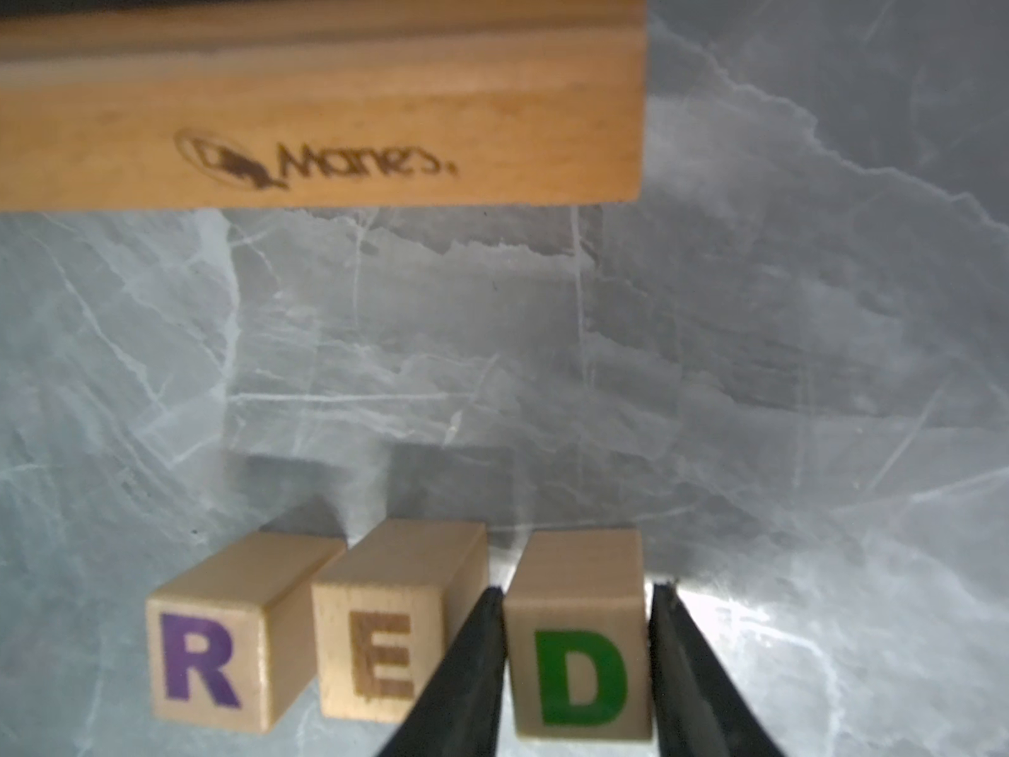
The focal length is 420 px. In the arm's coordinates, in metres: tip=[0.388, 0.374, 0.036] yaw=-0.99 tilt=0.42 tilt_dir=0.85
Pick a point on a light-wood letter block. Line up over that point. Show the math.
Light-wood letter block: at (573, 603)
Going straight down, the gripper lands at: (561, 612)
Offset right in the picture ≈ 0.004 m
Offset up in the picture ≈ 0.007 m
Picture right, in the arm's axes = (cos(yaw), sin(yaw)) = (cos(-0.99), sin(-0.99)) = (0.549, -0.836)
Picture up, in the arm's axes = (-sin(yaw), cos(yaw)) = (0.836, 0.549)
Move = offset right * picture right + offset up * picture up = 0.004 * (0.549, -0.836) + 0.007 * (0.836, 0.549) = (0.008, 0.000) m
Target = tip + move = (0.388, 0.374) + (0.008, 0.000) = (0.396, 0.374) m
Distance to move = sqrt(0.008^2 + 0.000^2) = 0.008 m
Lined up before moving (within 0.02 m)? 0.008 < 0.02, so yes
